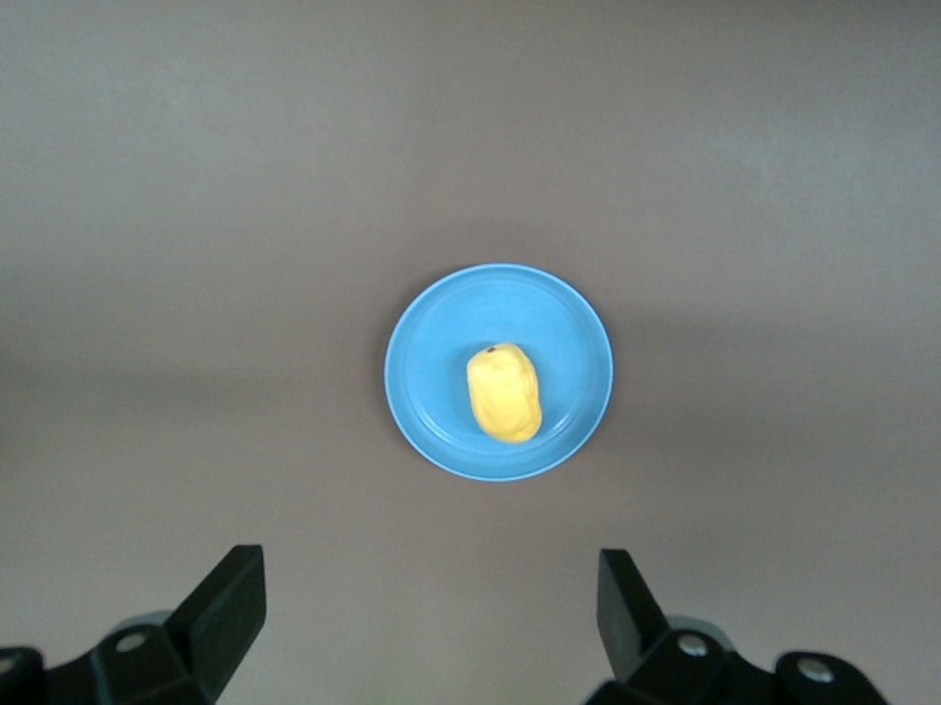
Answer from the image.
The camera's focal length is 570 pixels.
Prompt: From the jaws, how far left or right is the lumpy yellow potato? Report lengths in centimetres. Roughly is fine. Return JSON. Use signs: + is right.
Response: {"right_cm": 4}

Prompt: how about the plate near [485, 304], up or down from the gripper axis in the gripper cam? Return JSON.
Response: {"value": "up"}

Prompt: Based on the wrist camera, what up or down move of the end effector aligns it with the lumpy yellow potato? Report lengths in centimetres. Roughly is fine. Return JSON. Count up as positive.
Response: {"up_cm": 1}

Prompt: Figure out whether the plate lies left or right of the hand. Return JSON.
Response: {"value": "right"}

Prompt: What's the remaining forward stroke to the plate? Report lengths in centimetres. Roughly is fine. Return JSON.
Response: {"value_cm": 34}

